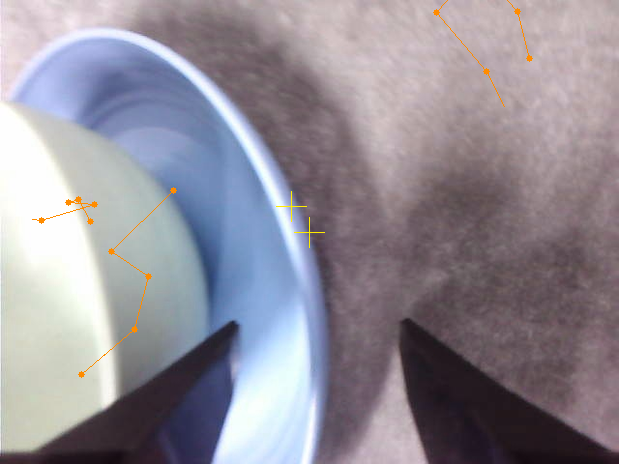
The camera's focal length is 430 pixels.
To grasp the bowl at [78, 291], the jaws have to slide left.
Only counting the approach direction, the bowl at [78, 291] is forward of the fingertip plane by fifty-one millimetres.
